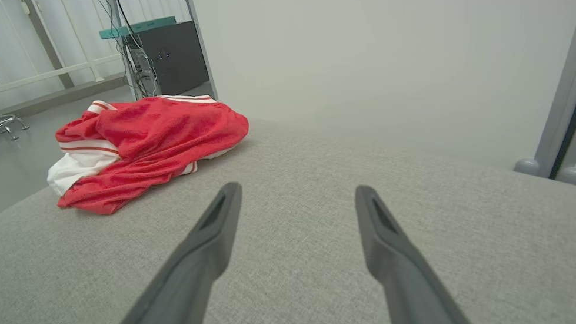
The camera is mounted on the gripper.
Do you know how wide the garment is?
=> My estimate is 11.5cm.
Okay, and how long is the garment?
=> Roughly 23.2cm at its longest.
